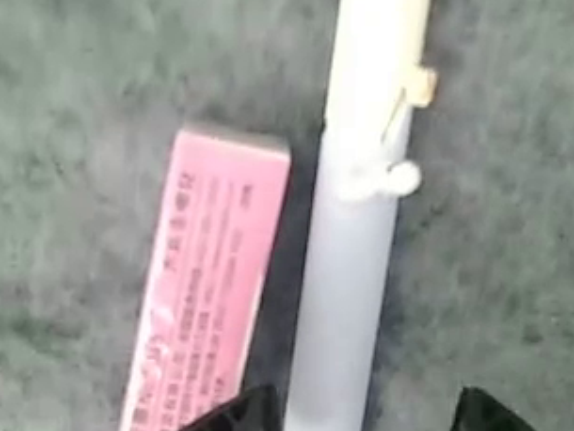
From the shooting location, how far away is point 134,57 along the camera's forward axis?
0.417ft

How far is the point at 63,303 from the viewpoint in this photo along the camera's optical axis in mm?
135

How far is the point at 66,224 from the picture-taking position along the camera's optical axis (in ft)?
0.44

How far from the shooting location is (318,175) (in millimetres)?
126

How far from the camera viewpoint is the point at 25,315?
0.14 meters

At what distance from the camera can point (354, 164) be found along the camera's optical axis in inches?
4.81

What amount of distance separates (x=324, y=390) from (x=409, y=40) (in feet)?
0.18

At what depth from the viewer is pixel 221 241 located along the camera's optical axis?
0.12 metres

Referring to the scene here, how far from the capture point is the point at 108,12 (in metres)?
0.13

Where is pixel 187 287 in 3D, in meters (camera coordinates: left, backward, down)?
(0.014, -0.122, 0.010)

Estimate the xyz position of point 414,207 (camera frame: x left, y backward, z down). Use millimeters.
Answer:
(-19, -128, -1)

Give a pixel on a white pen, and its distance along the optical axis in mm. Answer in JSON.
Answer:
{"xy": [366, 187], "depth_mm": 122}

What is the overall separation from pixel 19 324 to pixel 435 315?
2.58 inches

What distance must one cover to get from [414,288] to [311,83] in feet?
0.11

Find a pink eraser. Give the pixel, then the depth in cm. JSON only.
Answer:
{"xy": [198, 302], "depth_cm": 12.3}

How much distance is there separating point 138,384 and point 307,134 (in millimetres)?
45
